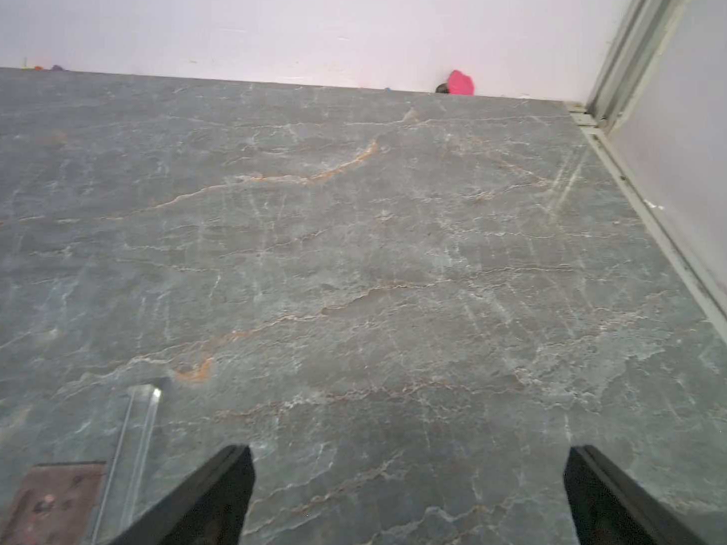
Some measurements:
In the gripper frame, the vertical correction needed to align with the smoky brown straight ruler at x=49, y=504 is 5.2 centimetres down.
To be in line with the smoky brown straight ruler at x=49, y=504, the fingertips should slide 14.7 centimetres to the left.
Measured along the approach axis, the fingertips are short of the smoky brown straight ruler at x=49, y=504 by 2.1 centimetres.
